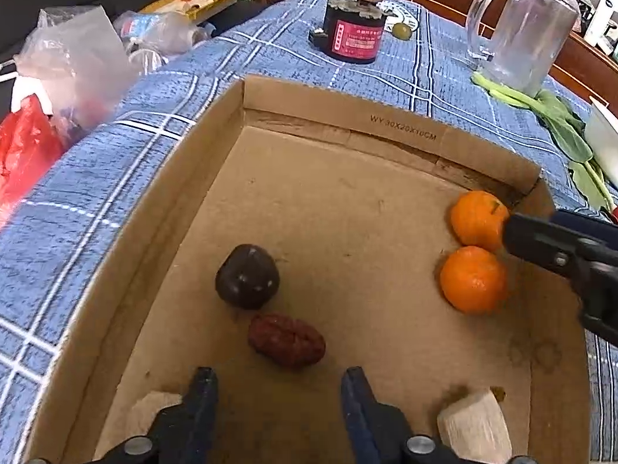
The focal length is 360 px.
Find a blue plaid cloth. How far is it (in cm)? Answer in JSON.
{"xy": [10, 332], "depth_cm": 12.7}
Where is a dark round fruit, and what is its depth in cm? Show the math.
Location: (247, 277)
Endpoints: (230, 304), (267, 252)
Size in the image = √((267 − 230)² + (304 − 252)²) = 64 px
Physical size ≈ 2.6 cm
Distance from the camera = focal length × physical size ÷ size in the image = 360 × 2.6 ÷ 64 = 14.6 cm
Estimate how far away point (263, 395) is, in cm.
13.7
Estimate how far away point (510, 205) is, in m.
0.207
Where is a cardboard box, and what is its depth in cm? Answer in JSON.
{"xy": [344, 184], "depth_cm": 19.8}
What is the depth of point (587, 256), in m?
0.092
